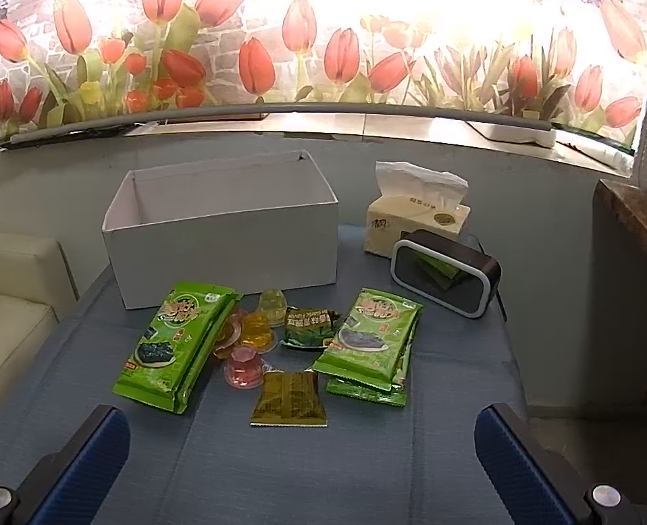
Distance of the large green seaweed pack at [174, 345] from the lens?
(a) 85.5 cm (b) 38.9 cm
(b)

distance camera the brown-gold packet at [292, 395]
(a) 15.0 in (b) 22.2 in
(a)

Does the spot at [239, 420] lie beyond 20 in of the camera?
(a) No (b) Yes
(a)

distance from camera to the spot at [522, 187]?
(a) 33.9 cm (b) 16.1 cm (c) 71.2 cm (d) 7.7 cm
(c)

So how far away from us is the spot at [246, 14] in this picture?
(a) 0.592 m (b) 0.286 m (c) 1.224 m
(a)

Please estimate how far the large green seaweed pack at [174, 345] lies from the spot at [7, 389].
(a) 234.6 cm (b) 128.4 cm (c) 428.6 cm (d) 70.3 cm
(d)

